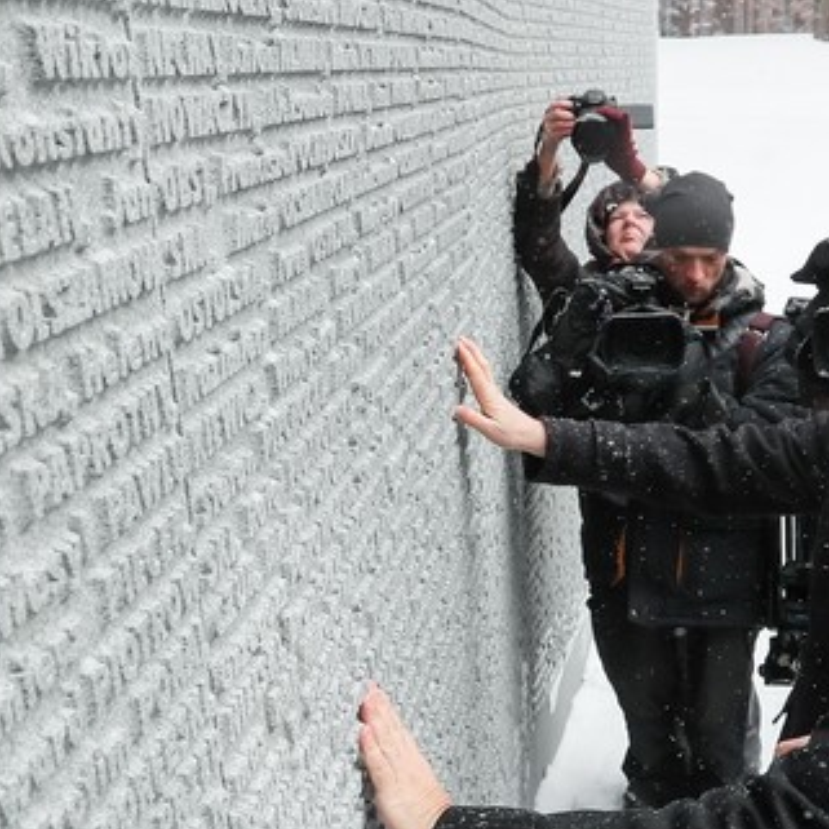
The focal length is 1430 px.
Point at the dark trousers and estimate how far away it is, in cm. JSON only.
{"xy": [680, 701], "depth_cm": 324.5}
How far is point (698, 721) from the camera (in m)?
3.20
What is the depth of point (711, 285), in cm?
290.8
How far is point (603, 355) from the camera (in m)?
2.78
